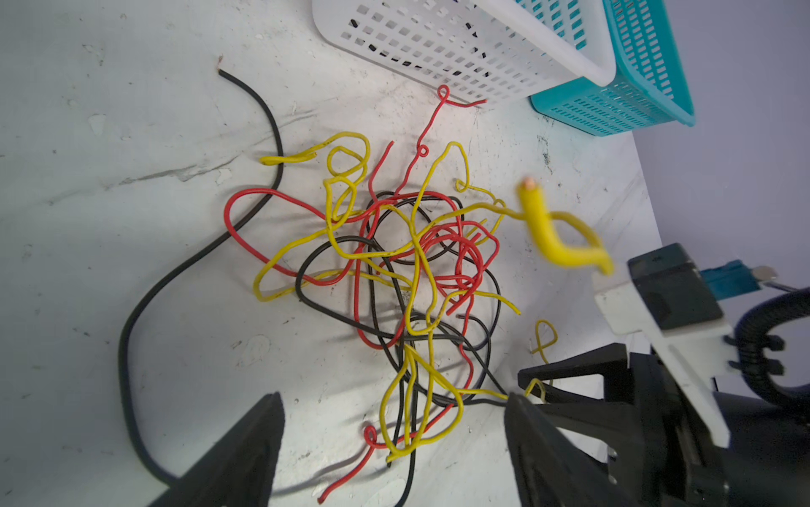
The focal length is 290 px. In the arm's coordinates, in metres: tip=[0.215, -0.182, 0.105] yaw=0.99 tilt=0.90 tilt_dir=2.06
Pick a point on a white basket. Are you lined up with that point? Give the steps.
White basket: at (502, 53)
Going straight down, the gripper lands at: (315, 383)
Error right in the image ≈ 0.098 m
Error up in the image ≈ 0.211 m
Image right, in the arm's axes = (cos(yaw), sin(yaw)) = (cos(0.99), sin(0.99)) = (0.549, 0.836)
Image up, in the arm's axes = (-sin(yaw), cos(yaw)) = (-0.836, 0.549)
Move = error right × image right + error up × image up = 0.098 × (0.549, 0.836) + 0.211 × (-0.836, 0.549) = (-0.123, 0.198) m
Goal = tip + move = (0.215, -0.182) + (-0.123, 0.198) = (0.092, 0.016) m
Length of the move = √((-0.123)² + 0.198²) = 0.233 m
Lined up (within 0.02 m)? 0.233 ≥ 0.02, so no
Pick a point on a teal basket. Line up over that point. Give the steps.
Teal basket: at (645, 99)
Going straight down, the gripper lands at: (315, 383)
Error right in the image ≈ 0.309 m
Error up in the image ≈ 0.255 m
Image right, in the arm's axes = (cos(yaw), sin(yaw)) = (cos(0.99), sin(0.99)) = (0.549, 0.836)
Image up, in the arm's axes = (-sin(yaw), cos(yaw)) = (-0.836, 0.549)
Move = error right × image right + error up × image up = 0.309 × (0.549, 0.836) + 0.255 × (-0.836, 0.549) = (-0.044, 0.398) m
Goal = tip + move = (0.215, -0.182) + (-0.044, 0.398) = (0.171, 0.216) m
Length of the move = √((-0.044)² + 0.398²) = 0.400 m
Lined up to begin with (within 0.02 m)? 0.400 ≥ 0.02, so no
